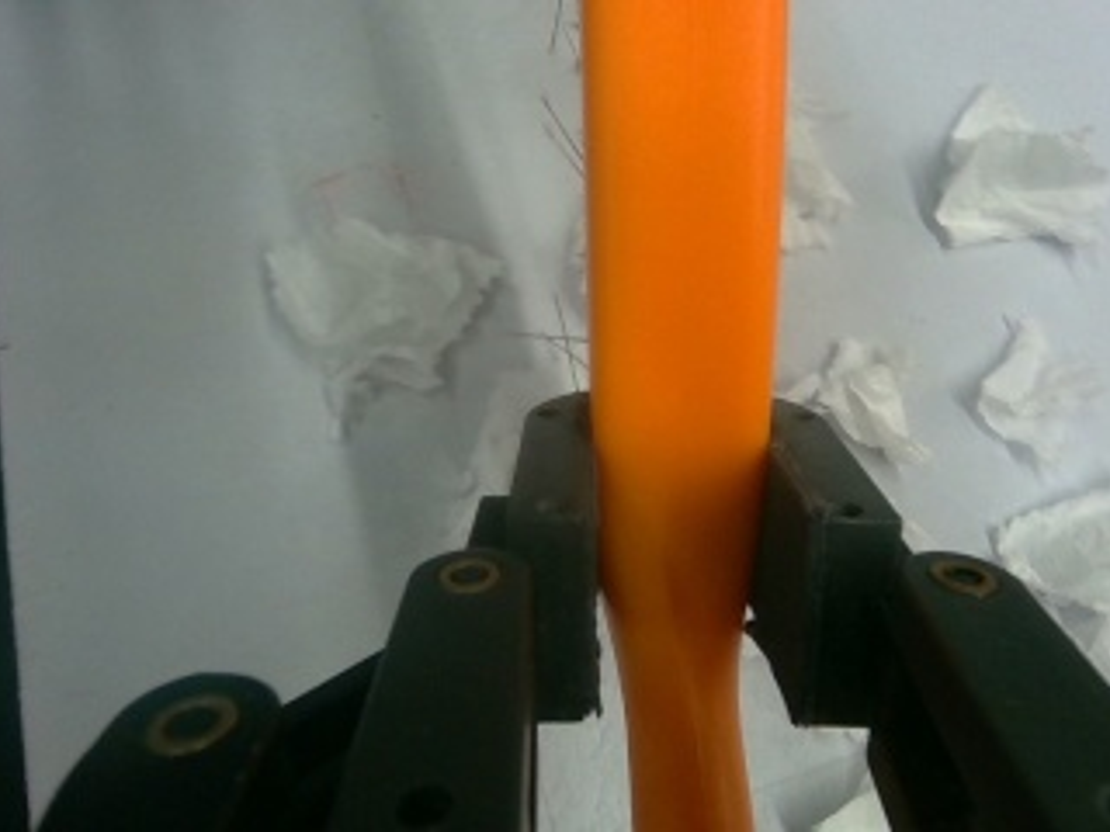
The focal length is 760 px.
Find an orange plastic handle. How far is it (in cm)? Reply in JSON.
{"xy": [681, 57], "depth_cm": 7.2}
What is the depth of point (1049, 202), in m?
0.247
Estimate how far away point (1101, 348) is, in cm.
24.6
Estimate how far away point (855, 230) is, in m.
0.243
